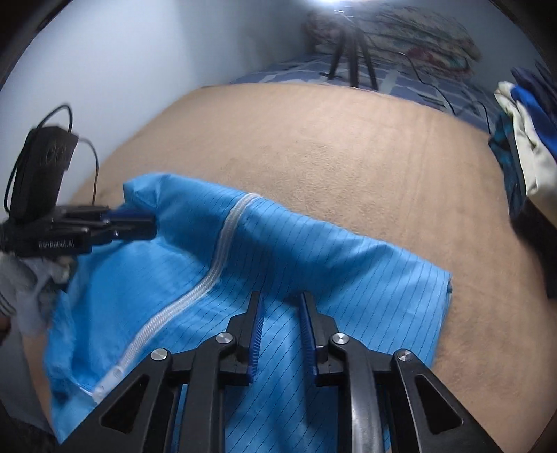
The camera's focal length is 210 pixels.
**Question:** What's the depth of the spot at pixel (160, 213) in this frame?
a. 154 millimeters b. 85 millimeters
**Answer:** a. 154 millimeters

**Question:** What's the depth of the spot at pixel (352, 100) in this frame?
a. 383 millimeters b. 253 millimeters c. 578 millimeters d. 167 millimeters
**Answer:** b. 253 millimeters

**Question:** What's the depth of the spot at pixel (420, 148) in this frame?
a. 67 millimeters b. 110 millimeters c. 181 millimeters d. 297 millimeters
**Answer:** c. 181 millimeters

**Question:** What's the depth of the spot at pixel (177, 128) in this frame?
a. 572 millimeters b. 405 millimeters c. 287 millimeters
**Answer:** c. 287 millimeters

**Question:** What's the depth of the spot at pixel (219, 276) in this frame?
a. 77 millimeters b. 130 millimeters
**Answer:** b. 130 millimeters

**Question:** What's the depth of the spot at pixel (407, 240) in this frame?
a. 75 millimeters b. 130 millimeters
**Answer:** b. 130 millimeters

